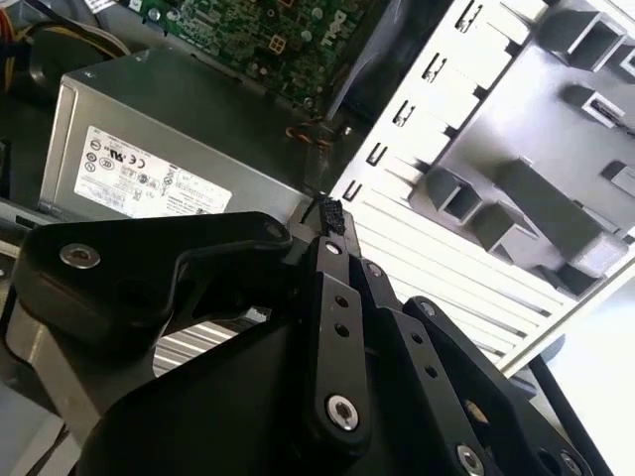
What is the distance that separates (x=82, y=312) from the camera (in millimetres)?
63

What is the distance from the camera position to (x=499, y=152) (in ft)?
1.167

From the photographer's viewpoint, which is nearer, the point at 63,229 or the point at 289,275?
the point at 63,229

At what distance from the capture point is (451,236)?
409 millimetres

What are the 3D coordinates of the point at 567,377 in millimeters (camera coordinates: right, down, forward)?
(1114, 623, 1726)

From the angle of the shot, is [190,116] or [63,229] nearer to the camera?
[63,229]

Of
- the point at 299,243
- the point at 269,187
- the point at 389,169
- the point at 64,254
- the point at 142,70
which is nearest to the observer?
the point at 64,254

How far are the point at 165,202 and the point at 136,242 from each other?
14.8 cm

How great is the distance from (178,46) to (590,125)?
1.171 ft

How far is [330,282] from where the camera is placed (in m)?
0.097

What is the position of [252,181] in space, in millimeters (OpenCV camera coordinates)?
(-34, -30, 211)

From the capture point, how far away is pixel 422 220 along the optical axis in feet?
1.309

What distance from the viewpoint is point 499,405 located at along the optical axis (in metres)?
0.089

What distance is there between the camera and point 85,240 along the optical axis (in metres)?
0.074

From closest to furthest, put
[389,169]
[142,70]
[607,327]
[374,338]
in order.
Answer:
[374,338]
[142,70]
[389,169]
[607,327]

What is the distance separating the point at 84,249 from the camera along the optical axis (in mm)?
72

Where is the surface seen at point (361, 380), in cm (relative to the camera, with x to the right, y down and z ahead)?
(0.8, 2.6, 7.2)

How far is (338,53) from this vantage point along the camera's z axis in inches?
12.13

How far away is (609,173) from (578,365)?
5.573ft

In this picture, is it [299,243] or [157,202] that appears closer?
[299,243]

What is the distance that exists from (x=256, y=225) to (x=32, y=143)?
276 millimetres

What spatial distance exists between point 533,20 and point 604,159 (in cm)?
14.6

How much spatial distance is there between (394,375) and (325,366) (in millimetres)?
21
